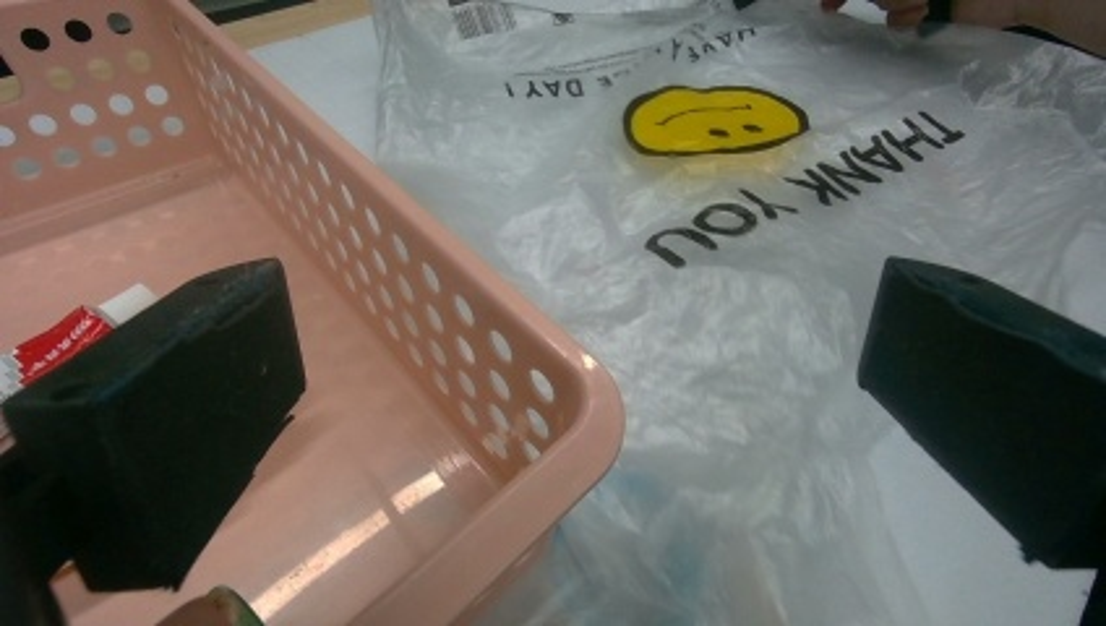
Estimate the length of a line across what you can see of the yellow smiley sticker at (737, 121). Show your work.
Real size ≈ 11.3 cm
Opposite edges: (624, 121), (807, 121)
Size in pixels = 807 − 624 = 183 px
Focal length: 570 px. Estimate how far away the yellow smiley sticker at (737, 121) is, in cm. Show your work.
Depth = focal length × real size / size in pixels = 570 × 11.3 / 183 = 35.2 cm
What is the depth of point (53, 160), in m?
0.248
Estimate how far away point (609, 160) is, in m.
0.307
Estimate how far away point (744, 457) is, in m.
0.197
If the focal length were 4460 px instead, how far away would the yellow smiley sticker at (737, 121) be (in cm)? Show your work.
Depth = focal length × real size / size in pixels = 4460 × 11.3 / 183 = 275.4 cm
